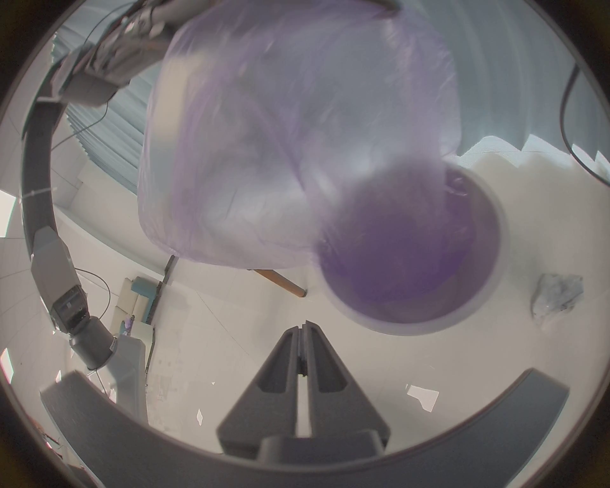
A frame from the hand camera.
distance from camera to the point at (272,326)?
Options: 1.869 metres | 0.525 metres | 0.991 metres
0.525 metres
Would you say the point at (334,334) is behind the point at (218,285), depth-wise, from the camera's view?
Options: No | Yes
No
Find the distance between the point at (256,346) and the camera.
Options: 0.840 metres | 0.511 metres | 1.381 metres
0.511 metres
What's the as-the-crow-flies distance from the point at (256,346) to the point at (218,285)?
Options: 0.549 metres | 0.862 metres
0.549 metres
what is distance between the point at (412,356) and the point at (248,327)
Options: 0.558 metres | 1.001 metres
0.558 metres
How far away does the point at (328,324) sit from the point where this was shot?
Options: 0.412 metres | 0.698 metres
0.412 metres
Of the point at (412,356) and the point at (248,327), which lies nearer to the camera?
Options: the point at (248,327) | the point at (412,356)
the point at (412,356)
